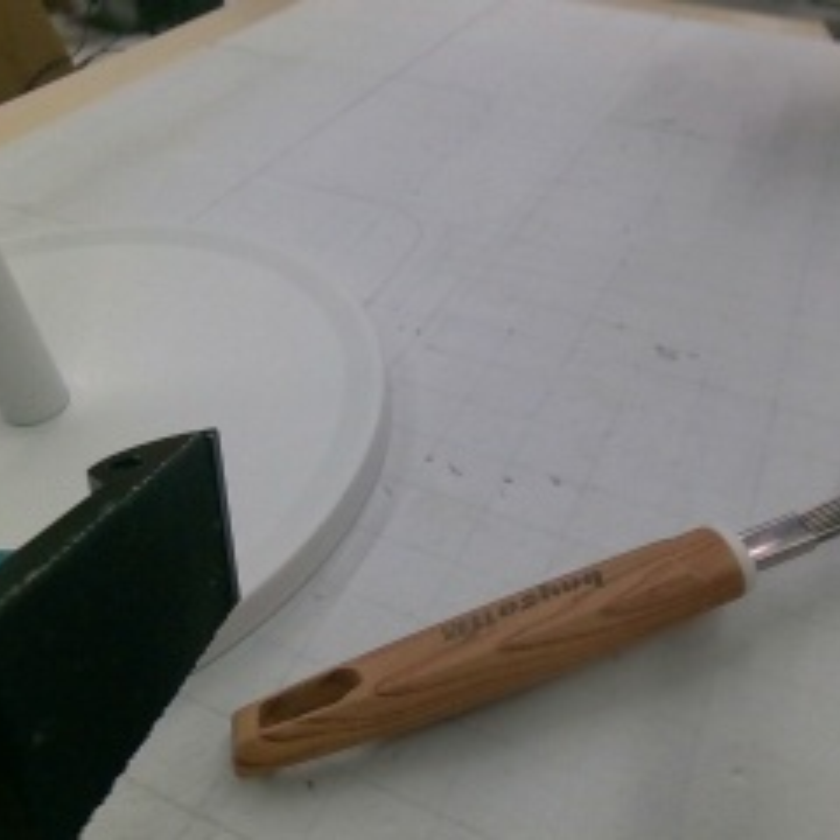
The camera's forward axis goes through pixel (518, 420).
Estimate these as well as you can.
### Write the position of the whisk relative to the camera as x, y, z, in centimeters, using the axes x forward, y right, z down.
16.7, -0.9, 5.2

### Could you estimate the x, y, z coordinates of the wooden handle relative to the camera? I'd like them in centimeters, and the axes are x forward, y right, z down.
17.1, 1.0, 4.5

